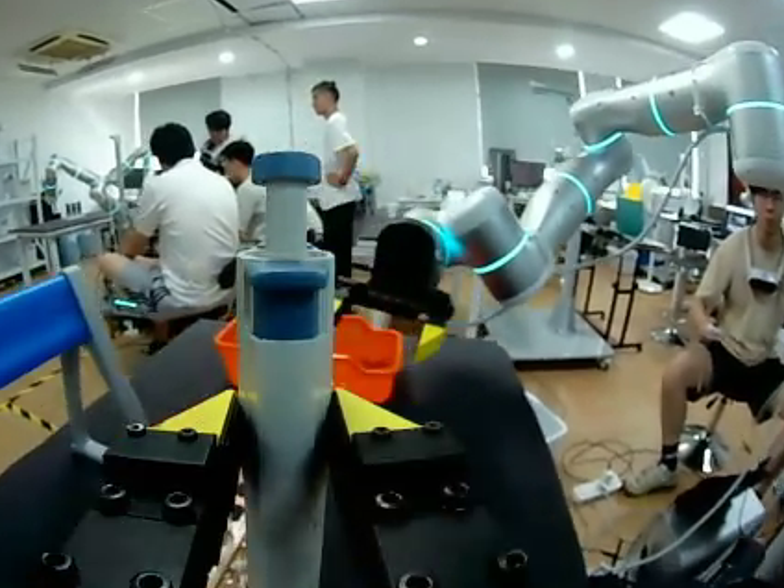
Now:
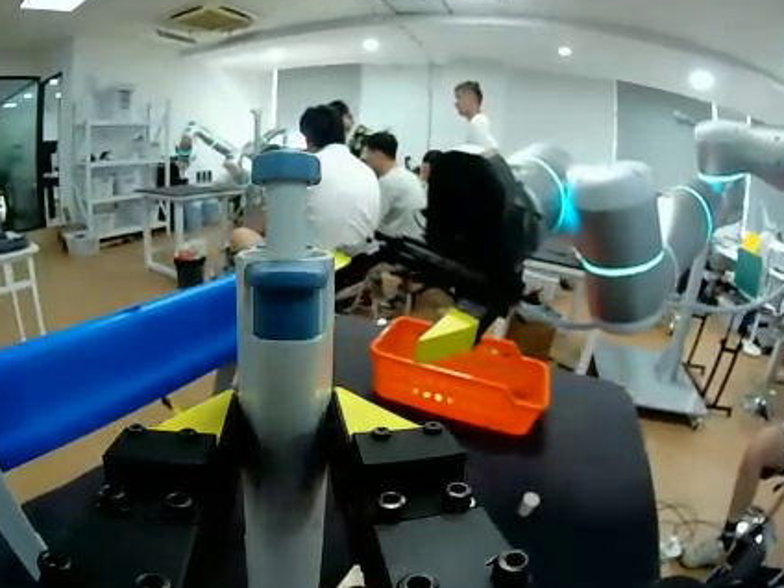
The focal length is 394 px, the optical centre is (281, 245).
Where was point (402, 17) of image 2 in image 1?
[255, 27]
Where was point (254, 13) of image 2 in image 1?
[110, 38]
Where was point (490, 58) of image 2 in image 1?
[346, 56]
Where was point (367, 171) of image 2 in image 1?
[221, 180]
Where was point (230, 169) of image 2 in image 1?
[96, 198]
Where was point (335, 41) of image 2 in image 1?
[192, 58]
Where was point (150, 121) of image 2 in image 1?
[18, 158]
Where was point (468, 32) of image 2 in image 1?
[322, 34]
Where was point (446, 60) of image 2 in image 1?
[302, 63]
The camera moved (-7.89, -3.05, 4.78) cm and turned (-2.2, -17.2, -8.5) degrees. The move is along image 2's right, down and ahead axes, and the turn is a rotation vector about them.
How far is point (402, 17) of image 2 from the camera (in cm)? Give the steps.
Same point in image 1: (255, 27)
Lens distortion: too large to triangulate
Depth ≈ 335.9 cm
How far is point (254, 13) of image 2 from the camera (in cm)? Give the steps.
Same point in image 1: (110, 38)
Lens distortion: too large to triangulate
Depth ≈ 369.0 cm
